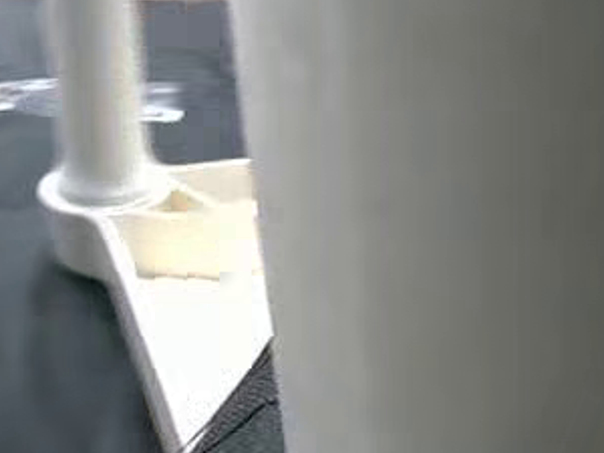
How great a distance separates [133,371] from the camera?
0.309 metres

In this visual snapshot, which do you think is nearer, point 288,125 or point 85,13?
point 288,125

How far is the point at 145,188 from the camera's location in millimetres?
349

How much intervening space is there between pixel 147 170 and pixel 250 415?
292 millimetres

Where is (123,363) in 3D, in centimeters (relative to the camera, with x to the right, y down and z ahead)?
(-6.4, 5.0, 31.3)

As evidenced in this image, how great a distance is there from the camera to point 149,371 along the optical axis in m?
0.289

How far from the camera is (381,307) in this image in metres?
0.049

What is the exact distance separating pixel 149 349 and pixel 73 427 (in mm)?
36

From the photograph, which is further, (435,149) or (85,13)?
(85,13)

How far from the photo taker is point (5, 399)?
298 millimetres

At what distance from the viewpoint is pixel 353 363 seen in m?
0.053

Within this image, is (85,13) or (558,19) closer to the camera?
(558,19)

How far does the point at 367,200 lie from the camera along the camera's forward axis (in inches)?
1.83

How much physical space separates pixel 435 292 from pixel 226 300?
28.7cm

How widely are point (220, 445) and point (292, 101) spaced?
0.116 feet

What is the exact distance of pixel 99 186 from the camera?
0.347m

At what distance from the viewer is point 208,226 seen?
334 millimetres

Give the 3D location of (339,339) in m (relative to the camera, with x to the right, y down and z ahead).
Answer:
(0.002, 0.007, 0.053)

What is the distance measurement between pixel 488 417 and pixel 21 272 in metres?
0.330

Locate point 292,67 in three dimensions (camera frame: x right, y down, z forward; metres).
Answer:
(0.000, -0.009, 0.047)
